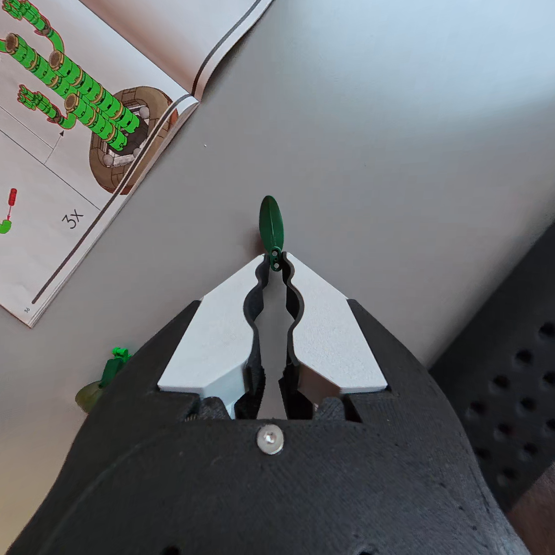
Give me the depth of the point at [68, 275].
162 millimeters.
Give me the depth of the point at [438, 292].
164 millimeters.
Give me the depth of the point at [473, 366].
150 millimeters.
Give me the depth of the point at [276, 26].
150 millimeters.
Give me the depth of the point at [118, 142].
152 millimeters.
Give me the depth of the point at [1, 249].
161 millimeters.
